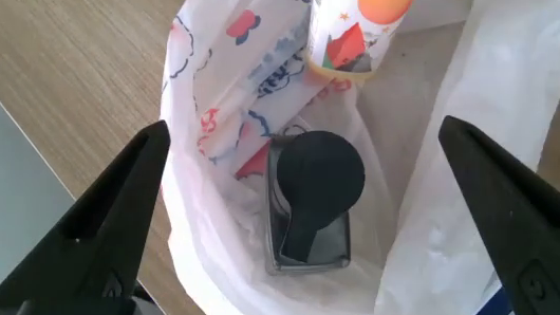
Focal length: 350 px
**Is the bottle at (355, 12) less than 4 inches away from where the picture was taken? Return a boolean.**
False

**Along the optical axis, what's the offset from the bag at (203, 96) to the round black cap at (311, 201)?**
About -4.7 inches

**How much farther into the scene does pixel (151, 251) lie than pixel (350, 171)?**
About 4.6 inches

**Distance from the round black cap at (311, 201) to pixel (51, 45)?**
About 11.4 inches

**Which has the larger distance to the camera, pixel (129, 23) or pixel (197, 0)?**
Pixel (129, 23)

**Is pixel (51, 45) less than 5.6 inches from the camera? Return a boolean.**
False

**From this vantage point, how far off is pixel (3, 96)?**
About 10.6 inches

